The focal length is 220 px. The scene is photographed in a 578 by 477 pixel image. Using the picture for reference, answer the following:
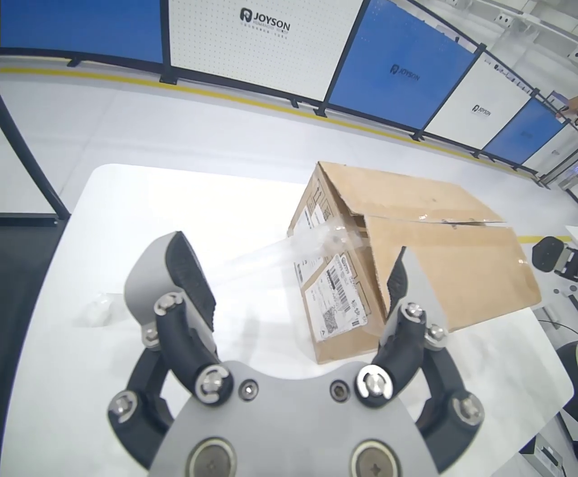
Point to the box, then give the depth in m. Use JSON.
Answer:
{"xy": [433, 254], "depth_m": 0.239}

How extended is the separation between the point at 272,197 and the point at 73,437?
1.436ft

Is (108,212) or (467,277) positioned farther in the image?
(108,212)

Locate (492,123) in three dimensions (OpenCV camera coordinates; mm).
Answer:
(2821, -1636, 2864)

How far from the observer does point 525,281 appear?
293 mm

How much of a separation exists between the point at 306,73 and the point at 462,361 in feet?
8.109

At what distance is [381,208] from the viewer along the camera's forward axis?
0.255 m

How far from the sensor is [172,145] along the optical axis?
134.7 centimetres

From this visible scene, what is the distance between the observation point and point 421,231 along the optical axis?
0.801 ft

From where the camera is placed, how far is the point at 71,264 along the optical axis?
272 millimetres

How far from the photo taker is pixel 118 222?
326mm

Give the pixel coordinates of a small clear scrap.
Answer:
(96, 311)

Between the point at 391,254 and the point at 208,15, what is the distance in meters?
2.318

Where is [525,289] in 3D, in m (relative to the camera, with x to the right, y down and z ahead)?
(0.330, 0.073, 0.285)

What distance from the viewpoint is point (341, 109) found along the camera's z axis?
238.9cm

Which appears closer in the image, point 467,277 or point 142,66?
point 467,277

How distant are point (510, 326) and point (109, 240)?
2.714 ft

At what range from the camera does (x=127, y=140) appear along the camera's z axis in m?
1.250

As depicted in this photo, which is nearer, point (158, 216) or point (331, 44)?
point (158, 216)
